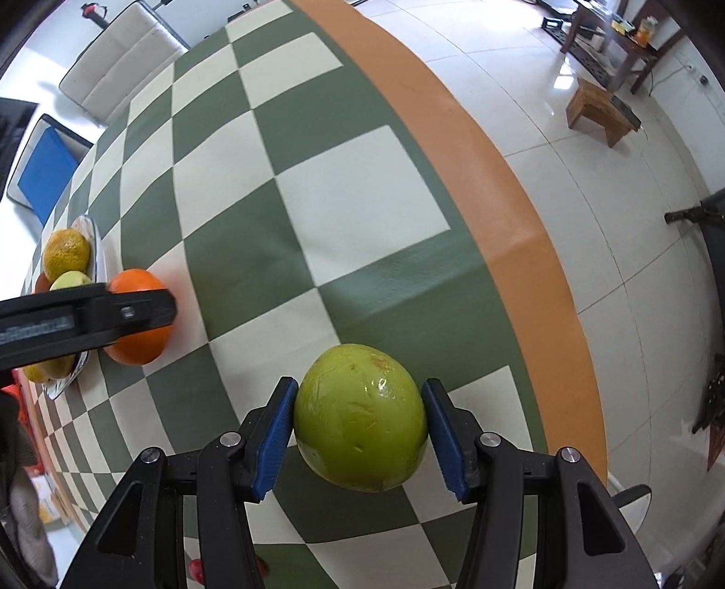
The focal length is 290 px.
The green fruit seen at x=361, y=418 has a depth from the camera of 0.086 m.
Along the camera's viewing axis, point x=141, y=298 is 0.120 m out.
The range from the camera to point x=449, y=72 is 0.904 m.
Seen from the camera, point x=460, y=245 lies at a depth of 0.135 m.
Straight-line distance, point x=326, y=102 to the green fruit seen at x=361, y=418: 0.183 m.
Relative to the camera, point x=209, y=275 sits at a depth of 0.159 m.
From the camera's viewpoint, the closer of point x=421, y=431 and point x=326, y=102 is point x=421, y=431.
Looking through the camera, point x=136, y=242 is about 0.177 m away.
